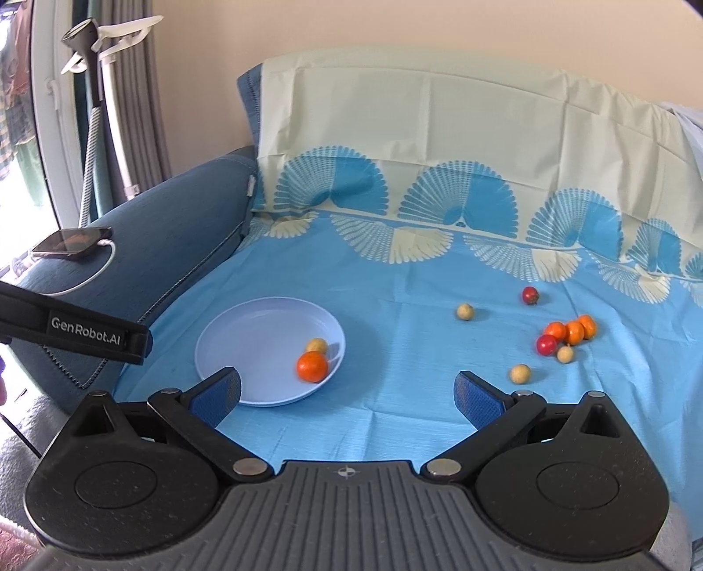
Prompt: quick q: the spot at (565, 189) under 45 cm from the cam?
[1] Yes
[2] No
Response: [2]

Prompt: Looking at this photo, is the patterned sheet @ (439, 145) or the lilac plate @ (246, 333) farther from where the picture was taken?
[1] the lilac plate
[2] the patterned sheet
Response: [2]

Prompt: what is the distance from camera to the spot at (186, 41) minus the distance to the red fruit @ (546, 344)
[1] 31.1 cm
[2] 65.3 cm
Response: [1]

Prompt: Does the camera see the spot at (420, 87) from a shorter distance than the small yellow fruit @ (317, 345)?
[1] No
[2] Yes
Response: [1]

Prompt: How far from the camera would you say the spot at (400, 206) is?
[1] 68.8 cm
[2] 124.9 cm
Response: [1]

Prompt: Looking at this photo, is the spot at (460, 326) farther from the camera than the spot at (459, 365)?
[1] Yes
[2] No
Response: [1]

